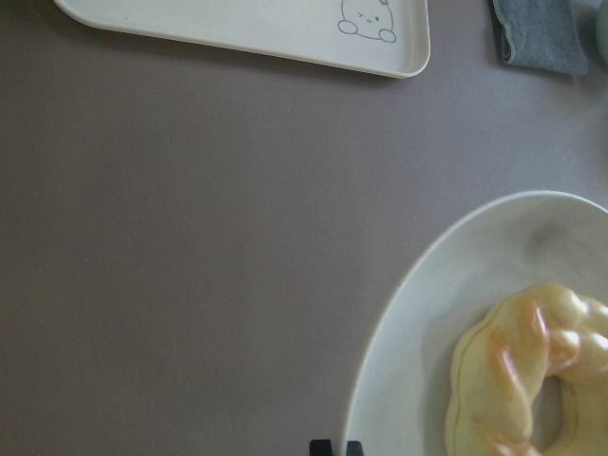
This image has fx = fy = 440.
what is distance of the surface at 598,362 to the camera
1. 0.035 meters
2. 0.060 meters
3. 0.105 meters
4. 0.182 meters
4
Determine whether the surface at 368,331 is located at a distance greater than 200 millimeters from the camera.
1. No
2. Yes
2
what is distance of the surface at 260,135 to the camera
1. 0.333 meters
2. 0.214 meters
1
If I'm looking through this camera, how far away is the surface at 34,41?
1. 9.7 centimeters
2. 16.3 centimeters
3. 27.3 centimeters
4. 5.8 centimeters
3
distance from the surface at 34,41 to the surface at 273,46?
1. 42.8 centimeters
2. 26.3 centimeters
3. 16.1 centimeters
3
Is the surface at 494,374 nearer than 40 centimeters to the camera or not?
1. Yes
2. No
1
